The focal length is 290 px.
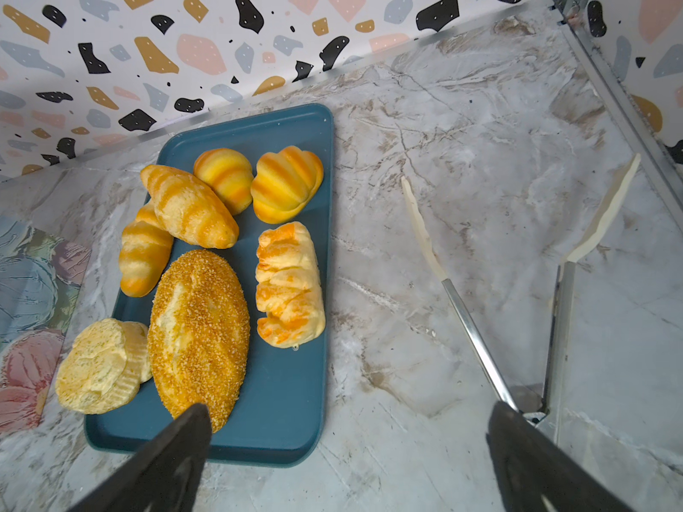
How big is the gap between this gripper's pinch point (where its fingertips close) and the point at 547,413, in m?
0.186

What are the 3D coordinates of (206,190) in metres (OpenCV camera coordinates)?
(-0.146, -0.067, 0.318)

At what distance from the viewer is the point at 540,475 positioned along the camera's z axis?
0.225 ft

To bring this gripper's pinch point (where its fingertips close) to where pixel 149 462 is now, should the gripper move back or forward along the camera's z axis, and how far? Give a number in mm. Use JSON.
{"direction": "back", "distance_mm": 25}

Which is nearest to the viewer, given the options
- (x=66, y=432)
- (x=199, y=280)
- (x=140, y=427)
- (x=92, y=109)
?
(x=199, y=280)

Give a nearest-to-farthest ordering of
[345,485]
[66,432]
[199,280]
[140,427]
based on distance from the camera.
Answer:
[345,485], [199,280], [140,427], [66,432]

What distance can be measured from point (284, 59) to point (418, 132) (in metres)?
0.241

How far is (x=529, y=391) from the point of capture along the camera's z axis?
22.4cm

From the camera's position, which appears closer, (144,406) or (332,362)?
(332,362)

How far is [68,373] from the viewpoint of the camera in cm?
28.5

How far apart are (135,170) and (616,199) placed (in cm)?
58.3

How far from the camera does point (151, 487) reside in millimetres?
69

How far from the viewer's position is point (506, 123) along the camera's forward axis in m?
0.307

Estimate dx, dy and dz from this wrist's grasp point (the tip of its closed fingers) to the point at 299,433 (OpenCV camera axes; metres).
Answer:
(-0.038, 0.098, 0.163)

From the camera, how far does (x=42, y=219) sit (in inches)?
18.85

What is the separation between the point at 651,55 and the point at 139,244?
0.597 metres

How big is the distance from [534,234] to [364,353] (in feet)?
0.619

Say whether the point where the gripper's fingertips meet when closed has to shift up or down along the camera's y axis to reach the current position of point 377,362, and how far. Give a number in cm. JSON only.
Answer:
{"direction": "down", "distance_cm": 4.2}

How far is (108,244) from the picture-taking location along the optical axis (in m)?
0.416

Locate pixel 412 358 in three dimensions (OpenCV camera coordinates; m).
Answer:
(0.063, 0.086, 0.256)

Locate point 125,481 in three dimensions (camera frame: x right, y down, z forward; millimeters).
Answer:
(-47, 46, 65)

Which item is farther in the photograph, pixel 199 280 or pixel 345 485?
pixel 199 280

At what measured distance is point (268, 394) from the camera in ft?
0.905

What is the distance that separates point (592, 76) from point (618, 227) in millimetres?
172

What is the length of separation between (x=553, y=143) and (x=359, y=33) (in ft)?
0.955

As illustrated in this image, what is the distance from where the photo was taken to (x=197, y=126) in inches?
17.86

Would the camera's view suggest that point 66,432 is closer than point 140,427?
No
